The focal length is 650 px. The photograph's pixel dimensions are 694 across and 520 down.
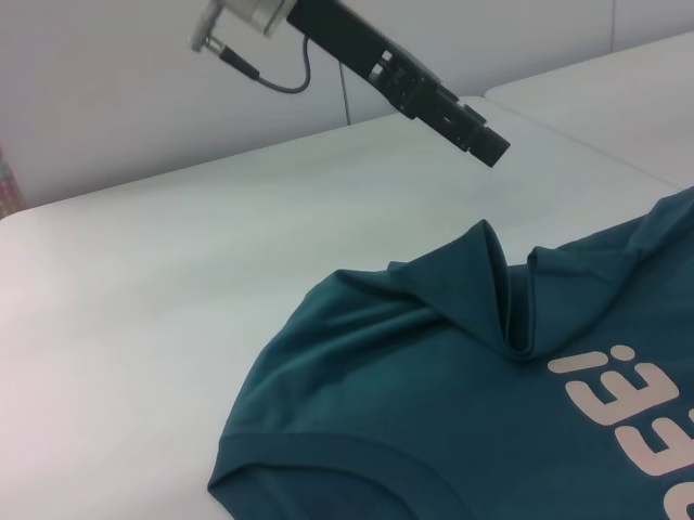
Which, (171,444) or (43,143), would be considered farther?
(43,143)

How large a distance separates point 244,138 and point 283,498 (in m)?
0.568

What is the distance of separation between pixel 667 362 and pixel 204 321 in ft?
1.065

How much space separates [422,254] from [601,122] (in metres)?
0.313

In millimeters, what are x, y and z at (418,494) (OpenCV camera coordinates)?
(33, 118, 336)

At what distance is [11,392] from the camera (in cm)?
47.2

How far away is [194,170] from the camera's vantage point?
0.800m

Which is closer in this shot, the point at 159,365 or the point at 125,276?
the point at 159,365

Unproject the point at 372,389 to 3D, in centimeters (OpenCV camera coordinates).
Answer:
(1.2, 7.9, 40.9)

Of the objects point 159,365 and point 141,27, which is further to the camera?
point 141,27

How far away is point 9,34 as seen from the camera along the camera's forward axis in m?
0.693

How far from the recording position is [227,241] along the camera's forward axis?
2.046ft

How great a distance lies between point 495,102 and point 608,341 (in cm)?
49.5

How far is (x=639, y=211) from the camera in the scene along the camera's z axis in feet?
1.795

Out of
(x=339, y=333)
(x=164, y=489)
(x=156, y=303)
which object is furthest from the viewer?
(x=156, y=303)

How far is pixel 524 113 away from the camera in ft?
2.582

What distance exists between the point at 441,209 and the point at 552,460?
309mm

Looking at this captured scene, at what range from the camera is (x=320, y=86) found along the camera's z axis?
0.829m

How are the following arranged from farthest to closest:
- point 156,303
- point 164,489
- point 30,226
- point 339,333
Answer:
1. point 30,226
2. point 156,303
3. point 339,333
4. point 164,489

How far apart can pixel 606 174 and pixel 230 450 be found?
0.431 meters

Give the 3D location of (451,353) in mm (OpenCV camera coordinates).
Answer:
(63, 59, 425)

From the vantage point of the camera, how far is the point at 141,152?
800mm

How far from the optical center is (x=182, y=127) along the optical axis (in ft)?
2.624
